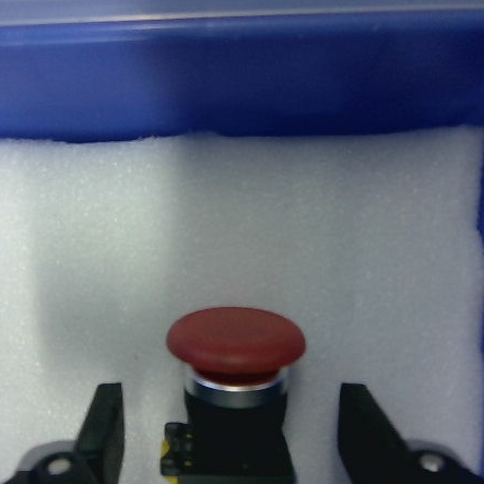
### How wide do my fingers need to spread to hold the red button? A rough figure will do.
37 mm

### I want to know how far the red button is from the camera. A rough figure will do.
131 mm

